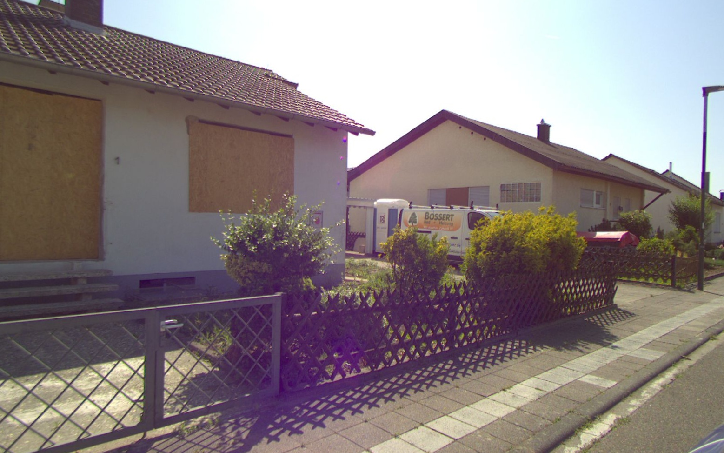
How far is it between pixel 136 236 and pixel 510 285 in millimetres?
5857

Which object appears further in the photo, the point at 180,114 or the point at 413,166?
the point at 413,166

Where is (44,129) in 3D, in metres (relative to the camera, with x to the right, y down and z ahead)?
(-4.82, -1.42, 6.69)

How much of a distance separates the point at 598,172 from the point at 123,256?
18842 mm

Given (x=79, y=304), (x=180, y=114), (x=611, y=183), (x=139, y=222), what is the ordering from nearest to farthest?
(x=79, y=304) < (x=139, y=222) < (x=180, y=114) < (x=611, y=183)

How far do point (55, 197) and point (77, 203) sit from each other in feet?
1.03

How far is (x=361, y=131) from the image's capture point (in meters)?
9.95

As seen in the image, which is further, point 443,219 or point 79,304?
point 443,219

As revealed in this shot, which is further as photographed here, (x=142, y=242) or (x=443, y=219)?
(x=443, y=219)

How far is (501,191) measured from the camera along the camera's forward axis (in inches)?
795

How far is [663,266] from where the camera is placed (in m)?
14.4

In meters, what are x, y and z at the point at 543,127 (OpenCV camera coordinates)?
(10.28, -5.40, 27.11)

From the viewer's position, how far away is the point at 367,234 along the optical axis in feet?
67.3

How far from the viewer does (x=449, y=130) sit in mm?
22061

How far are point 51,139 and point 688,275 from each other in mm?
15922

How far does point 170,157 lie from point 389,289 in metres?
4.52

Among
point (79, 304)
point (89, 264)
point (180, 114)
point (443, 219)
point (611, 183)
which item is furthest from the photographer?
point (611, 183)

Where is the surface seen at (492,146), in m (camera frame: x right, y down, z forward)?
(5.62, -3.33, 20.46)

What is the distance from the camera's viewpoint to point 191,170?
8.06 metres

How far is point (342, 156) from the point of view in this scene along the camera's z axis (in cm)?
1065

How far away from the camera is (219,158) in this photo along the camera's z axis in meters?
8.46

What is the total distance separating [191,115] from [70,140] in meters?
1.99

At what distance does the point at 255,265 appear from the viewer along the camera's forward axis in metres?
4.74
